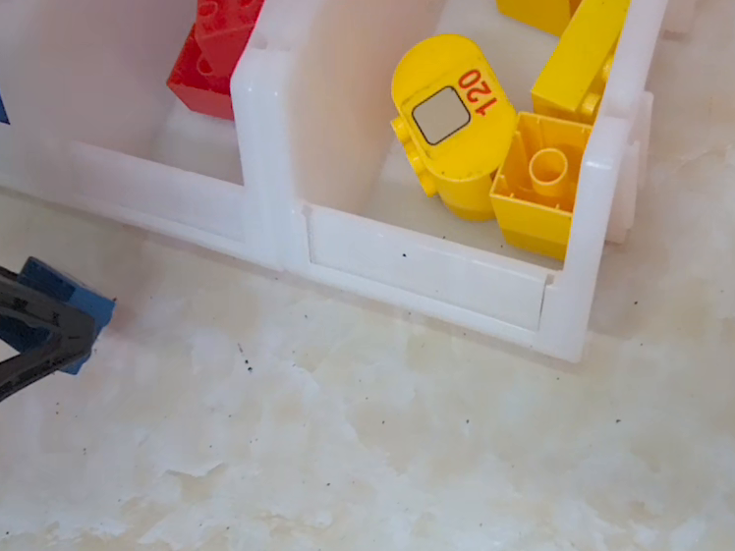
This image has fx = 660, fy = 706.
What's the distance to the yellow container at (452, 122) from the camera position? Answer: That's 0.248 metres.
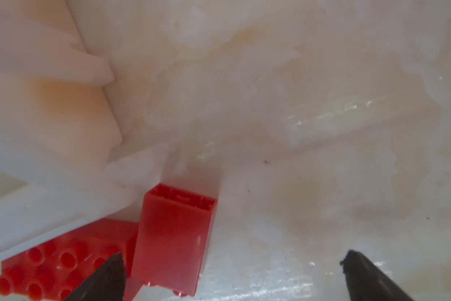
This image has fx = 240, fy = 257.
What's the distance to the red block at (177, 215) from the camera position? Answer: That's 0.105 metres.
